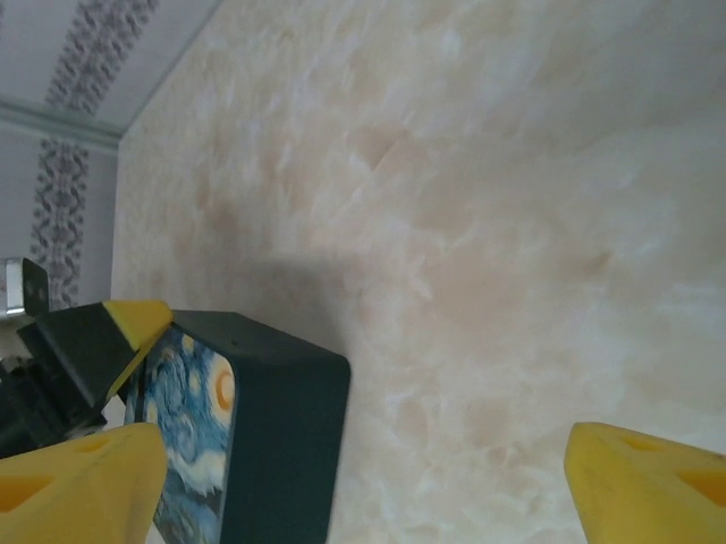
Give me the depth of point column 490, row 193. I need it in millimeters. 207
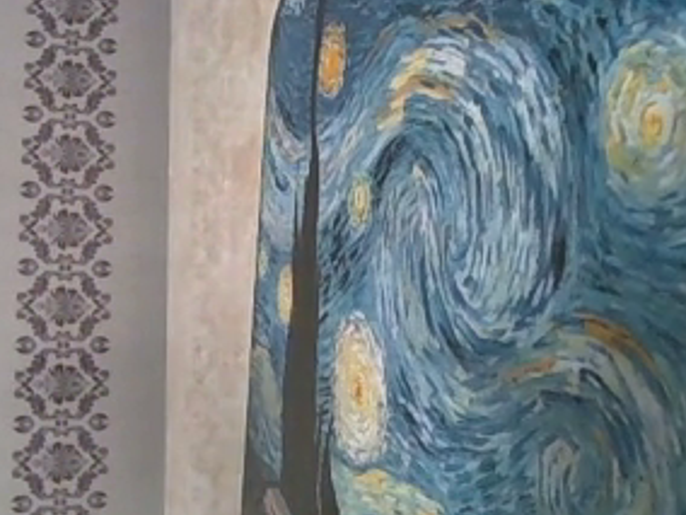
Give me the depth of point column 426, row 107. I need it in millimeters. 123
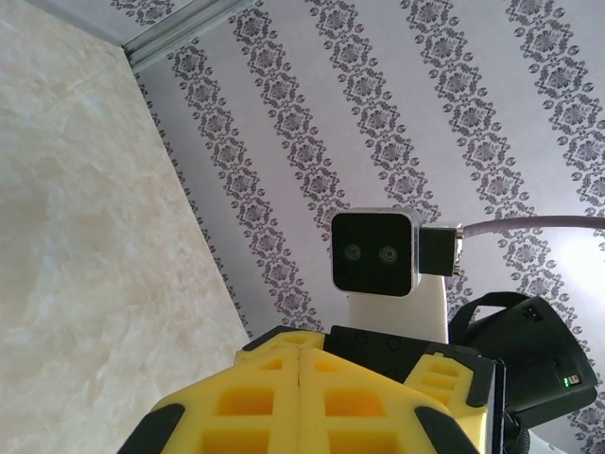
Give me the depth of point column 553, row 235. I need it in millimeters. 591
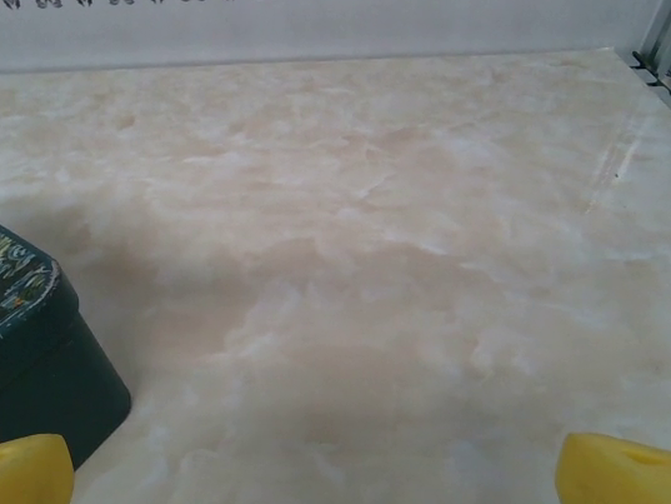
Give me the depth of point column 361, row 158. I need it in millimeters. 304
